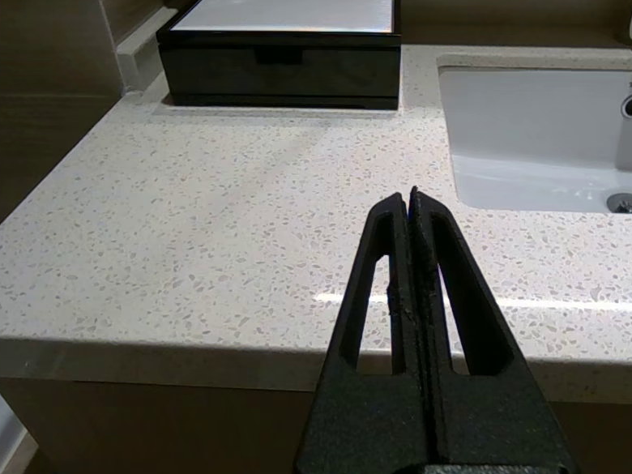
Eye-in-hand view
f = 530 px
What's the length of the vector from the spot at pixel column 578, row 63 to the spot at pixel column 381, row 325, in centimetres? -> 46.9
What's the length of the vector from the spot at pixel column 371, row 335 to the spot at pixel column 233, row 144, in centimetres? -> 23.6
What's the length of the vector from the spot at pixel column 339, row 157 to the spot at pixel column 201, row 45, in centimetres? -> 16.4
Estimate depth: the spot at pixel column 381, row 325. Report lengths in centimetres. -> 29.1
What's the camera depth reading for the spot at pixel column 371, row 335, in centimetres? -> 28.5
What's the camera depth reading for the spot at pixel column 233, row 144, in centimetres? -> 45.5
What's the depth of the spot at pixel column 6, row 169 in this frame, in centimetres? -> 63.3
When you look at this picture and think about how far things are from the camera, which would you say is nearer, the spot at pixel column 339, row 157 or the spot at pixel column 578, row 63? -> spot at pixel column 339, row 157
